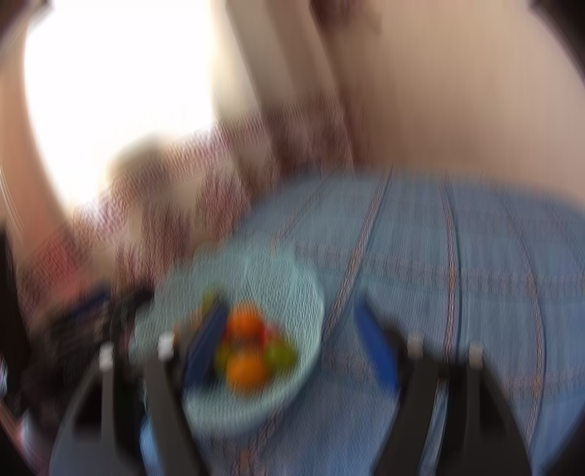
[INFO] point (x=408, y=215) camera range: 31.8 cm
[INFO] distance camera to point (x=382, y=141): 95.0 cm
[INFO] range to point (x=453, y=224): 27.7 cm
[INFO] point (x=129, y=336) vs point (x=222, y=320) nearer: Point (x=222, y=320)
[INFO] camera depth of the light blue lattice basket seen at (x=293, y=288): 23.7 cm
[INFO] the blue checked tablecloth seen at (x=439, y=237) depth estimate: 26.8 cm
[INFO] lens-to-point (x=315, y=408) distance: 15.7 cm
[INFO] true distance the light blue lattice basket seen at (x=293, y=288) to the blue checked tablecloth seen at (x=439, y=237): 21.6 cm
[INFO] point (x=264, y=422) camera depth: 15.3 cm
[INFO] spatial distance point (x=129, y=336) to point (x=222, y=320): 27.0 cm
